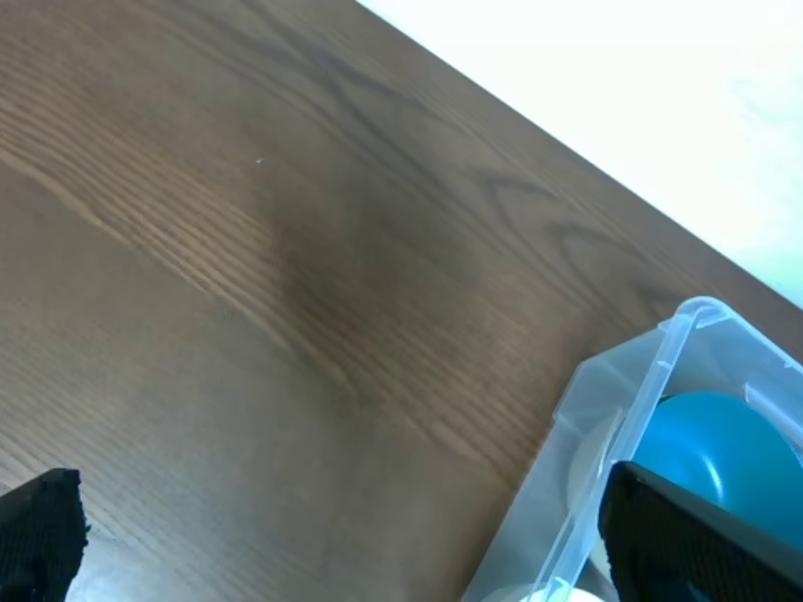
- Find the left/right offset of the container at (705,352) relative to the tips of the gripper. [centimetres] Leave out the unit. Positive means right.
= +28
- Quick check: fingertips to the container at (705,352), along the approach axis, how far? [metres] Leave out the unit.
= 0.28
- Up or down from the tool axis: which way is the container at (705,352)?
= down
